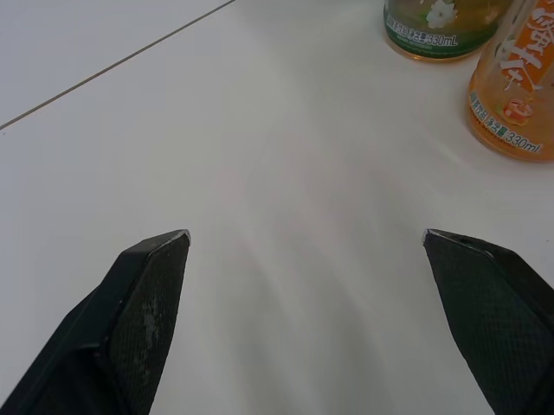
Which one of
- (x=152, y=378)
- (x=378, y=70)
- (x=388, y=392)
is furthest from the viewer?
(x=378, y=70)

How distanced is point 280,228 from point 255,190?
0.087ft

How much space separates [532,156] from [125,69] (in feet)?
0.84

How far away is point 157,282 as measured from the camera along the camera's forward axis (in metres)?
0.07

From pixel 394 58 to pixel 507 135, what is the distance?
0.268 feet

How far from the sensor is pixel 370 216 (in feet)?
0.56

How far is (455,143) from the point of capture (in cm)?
17.9

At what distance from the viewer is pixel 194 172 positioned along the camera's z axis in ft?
0.65

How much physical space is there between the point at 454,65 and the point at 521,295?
0.18 m

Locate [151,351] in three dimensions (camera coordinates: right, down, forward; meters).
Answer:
(-0.026, 0.029, 0.070)

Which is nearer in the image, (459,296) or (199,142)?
(459,296)

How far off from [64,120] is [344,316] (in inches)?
8.79

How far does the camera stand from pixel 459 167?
174 millimetres

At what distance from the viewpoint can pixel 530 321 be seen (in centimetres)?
6.0

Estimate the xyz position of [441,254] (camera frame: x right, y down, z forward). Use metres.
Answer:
(0.044, 0.012, 0.092)

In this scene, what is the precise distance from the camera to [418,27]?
0.610 ft

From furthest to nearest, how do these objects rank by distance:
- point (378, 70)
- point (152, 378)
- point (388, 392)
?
point (378, 70) → point (388, 392) → point (152, 378)

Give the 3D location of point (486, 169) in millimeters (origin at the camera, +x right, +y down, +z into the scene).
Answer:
(104, -20, 171)

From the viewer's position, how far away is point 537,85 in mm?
134

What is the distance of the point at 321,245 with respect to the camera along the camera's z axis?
6.68 inches

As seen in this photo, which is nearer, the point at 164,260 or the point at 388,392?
the point at 164,260

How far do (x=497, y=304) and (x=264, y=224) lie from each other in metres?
0.12

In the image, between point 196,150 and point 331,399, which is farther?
point 196,150
